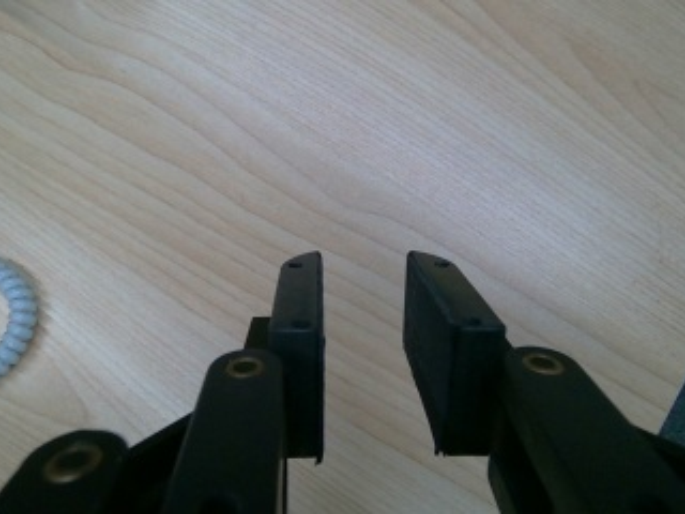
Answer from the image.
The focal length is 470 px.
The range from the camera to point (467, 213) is 19 centimeters.
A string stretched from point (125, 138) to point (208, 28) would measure 6 centimeters.
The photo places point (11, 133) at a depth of 19 centimeters.
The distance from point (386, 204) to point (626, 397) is 12 centimeters.
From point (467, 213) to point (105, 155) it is 15 centimeters.
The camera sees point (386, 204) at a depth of 19 centimeters.
